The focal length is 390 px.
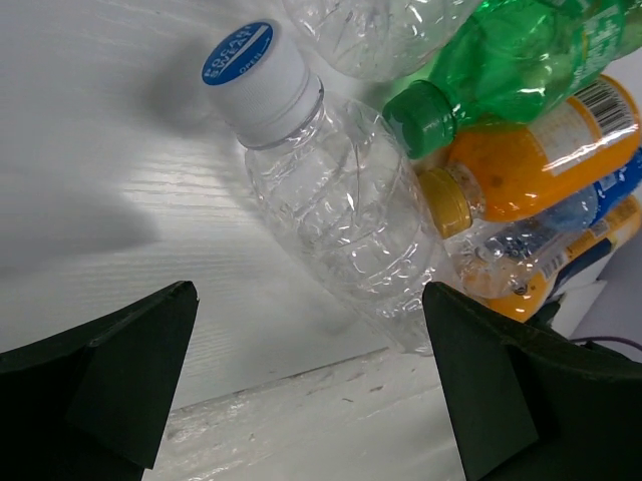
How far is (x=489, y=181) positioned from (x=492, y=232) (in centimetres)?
8.5

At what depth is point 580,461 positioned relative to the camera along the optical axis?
6.4cm

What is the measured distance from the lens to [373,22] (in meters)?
0.11

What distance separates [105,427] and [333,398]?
25.5cm

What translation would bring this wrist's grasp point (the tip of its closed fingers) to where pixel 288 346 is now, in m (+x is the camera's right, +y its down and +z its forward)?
(-0.017, 0.048, 0.102)

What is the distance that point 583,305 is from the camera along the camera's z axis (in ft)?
2.23

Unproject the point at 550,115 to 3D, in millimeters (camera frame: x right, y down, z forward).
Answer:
(116, -67, 200)

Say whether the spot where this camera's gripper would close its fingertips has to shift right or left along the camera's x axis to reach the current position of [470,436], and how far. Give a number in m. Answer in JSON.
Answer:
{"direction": "right", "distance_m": 0.046}

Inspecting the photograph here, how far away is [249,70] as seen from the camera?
10.2 cm

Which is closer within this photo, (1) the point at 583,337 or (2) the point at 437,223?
(2) the point at 437,223

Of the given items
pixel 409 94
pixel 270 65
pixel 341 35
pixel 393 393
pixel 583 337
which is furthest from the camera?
pixel 583 337

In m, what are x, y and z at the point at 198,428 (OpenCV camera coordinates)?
(-0.078, 0.113, 0.242)

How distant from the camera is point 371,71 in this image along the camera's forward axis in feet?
0.43

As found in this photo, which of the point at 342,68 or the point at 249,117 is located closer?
the point at 249,117

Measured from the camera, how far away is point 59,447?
0.248 ft

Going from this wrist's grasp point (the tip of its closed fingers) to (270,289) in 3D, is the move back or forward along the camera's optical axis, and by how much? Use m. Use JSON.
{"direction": "forward", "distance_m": 0.066}

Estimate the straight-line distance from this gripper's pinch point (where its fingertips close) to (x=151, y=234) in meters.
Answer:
0.07

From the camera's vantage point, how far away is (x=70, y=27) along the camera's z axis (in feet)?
0.37

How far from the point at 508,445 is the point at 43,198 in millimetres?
153

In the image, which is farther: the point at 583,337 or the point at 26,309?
the point at 583,337

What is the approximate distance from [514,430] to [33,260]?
0.517 feet

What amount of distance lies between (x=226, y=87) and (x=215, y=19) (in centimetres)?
4.5

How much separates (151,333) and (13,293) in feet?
0.22

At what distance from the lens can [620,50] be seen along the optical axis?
0.588 ft

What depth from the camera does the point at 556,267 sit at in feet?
1.02

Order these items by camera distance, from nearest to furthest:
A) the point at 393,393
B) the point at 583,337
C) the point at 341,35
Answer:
the point at 341,35
the point at 393,393
the point at 583,337

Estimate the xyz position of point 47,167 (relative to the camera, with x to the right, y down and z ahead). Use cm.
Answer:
(-9.0, -2.5, 12.6)
